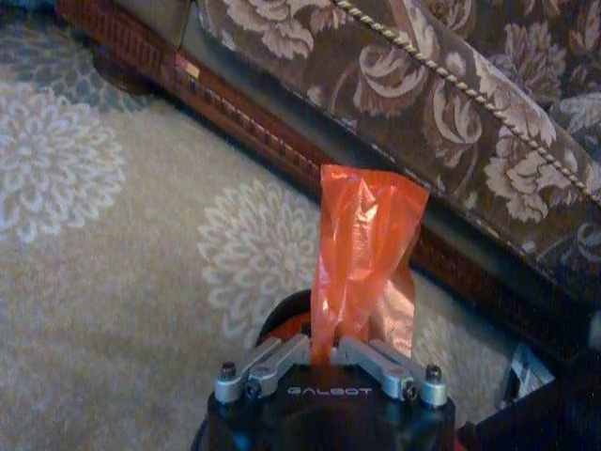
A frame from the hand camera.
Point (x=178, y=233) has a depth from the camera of 26 in.
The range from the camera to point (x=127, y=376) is 19 in.
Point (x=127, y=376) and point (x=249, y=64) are 19 in apart.
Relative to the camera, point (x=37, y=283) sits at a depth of 19 in.
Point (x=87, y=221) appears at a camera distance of 22 in.
